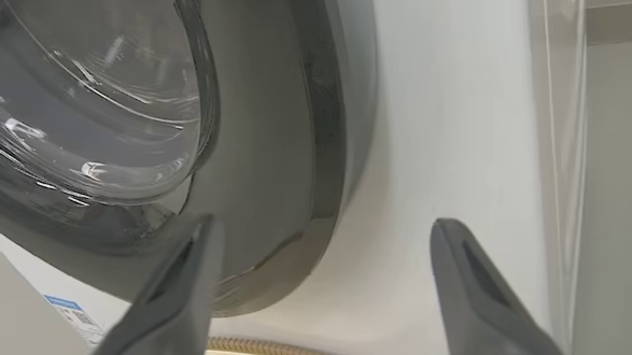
**For the log: distance between the spot at pixel column 163, row 119 and the spot at pixel column 13, row 299? In cm, please. No need to be exact.**
67 centimeters

**Could you figure out which of the spot at pixel column 163, row 119 and the spot at pixel column 627, row 350 is farther away?**
the spot at pixel column 627, row 350

**What's the z-distance of the spot at pixel column 611, row 40 from the camera? In cm, please. No need to be exact.**
85 centimeters

